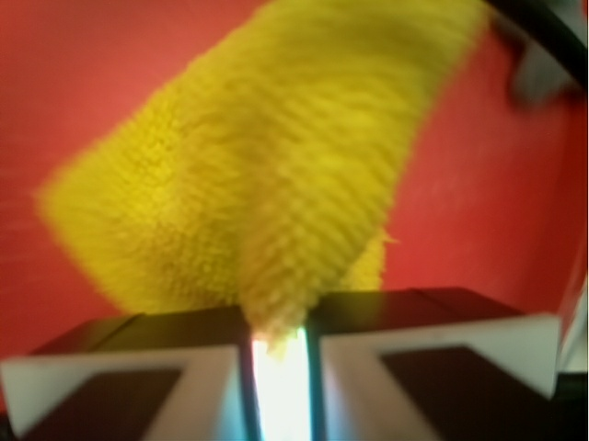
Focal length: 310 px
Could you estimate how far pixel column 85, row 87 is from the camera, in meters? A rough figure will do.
about 0.09 m
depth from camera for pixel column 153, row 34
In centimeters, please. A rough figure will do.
about 9 cm
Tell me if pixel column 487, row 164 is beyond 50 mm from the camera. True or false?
true
